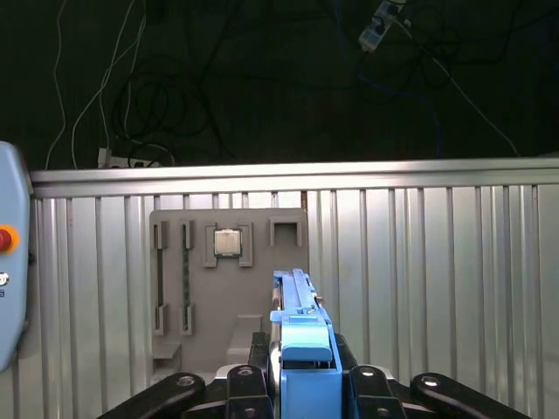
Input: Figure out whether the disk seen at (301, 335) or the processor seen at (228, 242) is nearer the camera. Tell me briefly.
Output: The disk is nearer the lens.
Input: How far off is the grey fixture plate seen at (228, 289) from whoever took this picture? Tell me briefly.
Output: 458 mm, roughly.
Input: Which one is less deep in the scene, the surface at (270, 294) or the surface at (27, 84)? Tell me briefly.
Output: That's the surface at (270, 294).
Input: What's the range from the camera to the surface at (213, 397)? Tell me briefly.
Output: It's roughly 99 mm from the lens.
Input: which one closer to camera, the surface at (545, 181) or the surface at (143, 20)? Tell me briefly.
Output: The surface at (545, 181) is the nearer one.
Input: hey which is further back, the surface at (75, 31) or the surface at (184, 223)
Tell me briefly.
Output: The surface at (75, 31) is the farther one.
